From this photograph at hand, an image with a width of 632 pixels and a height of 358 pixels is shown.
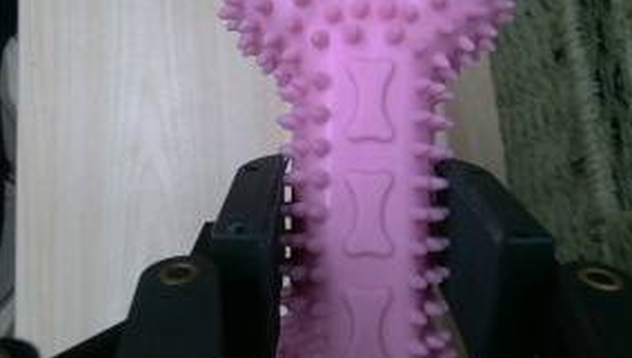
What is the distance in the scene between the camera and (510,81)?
213 mm

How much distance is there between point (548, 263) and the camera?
6.6cm

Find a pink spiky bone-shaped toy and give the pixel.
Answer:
[370, 147]

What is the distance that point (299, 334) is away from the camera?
76 mm

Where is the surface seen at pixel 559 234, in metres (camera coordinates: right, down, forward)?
(0.090, 0.020, 0.180)

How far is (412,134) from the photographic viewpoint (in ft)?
0.249

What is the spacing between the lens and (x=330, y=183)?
76 millimetres

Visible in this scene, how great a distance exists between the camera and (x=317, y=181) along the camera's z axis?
0.075 metres

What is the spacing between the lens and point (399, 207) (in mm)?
74

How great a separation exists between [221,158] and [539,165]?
0.466 ft

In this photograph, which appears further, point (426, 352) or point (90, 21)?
point (90, 21)

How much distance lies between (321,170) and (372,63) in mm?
19

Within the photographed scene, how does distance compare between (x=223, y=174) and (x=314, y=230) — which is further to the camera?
(x=223, y=174)

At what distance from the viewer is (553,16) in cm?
17.6

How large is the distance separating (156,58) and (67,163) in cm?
6.9

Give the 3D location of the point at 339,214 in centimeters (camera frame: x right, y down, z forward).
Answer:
(0.4, 0.5, 7.5)

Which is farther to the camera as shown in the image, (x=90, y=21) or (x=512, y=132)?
(x=90, y=21)

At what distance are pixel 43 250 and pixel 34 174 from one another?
0.125 ft
